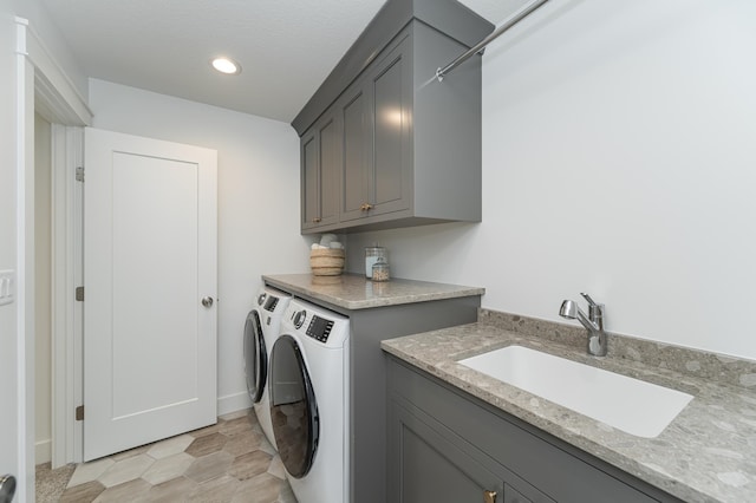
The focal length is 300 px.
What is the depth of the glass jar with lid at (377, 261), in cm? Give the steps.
Edges: (377, 245), (377, 281)
Real size: about 24.9 cm
Size in the image = 281 - 245 = 36 px
Depth = focal length * real size / size in the image = 300 * 24.9 / 36 = 207.5 cm
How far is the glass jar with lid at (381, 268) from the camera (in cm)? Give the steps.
Edges: (381, 257), (381, 281)
Real size: about 16.2 cm
Size in the image = 281 - 257 = 24 px
Depth = focal length * real size / size in the image = 300 * 16.2 / 24 = 202.5 cm
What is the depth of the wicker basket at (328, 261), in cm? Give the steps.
Edges: (309, 261), (344, 261)
Real size: about 26.6 cm
Size in the image = 344 - 309 = 35 px
Depth = focal length * real size / size in the image = 300 * 26.6 / 35 = 228.0 cm
